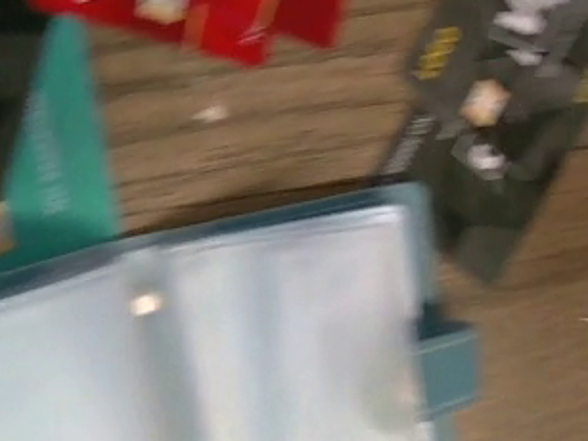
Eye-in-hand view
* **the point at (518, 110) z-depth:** 217 mm
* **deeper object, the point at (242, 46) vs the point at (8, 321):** The point at (242, 46)
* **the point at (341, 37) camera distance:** 197 mm
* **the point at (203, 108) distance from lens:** 187 mm
